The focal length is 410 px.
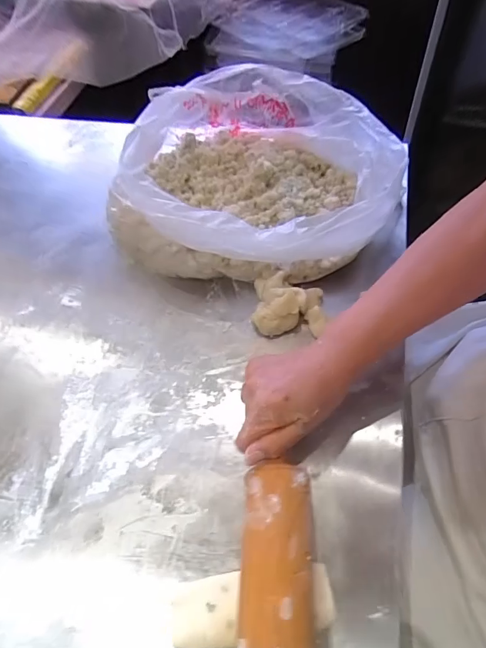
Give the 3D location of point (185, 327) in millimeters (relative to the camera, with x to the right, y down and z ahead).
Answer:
(-67, 6, 493)

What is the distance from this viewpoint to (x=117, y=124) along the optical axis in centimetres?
71.4

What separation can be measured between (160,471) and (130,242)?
0.931 feet

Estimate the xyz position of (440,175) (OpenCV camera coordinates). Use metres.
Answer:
(0.491, -0.365, 1.019)

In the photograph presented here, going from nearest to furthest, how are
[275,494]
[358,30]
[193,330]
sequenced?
[275,494], [193,330], [358,30]

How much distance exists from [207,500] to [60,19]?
3.214 feet

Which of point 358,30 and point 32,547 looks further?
point 358,30

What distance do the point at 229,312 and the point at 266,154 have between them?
0.206 m

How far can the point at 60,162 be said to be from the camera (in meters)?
0.691

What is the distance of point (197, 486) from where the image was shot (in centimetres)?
38.4

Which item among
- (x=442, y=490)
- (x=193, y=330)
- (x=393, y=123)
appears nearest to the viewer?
(x=442, y=490)

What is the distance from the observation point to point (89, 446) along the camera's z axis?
0.416 meters

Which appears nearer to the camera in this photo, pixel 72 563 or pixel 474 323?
pixel 72 563

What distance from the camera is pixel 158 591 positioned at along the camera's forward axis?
1.085 ft

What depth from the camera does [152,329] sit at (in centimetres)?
49.5

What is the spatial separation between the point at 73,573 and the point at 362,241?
1.410ft

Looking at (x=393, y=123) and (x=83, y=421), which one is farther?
(x=393, y=123)

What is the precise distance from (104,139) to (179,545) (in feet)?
2.080

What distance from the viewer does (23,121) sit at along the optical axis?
0.745 metres

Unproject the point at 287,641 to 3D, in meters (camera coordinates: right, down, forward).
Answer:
(0.029, 0.209, 0.251)

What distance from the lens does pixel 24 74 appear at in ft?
2.897

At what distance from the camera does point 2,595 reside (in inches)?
13.65

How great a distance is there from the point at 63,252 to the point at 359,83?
3.237 ft
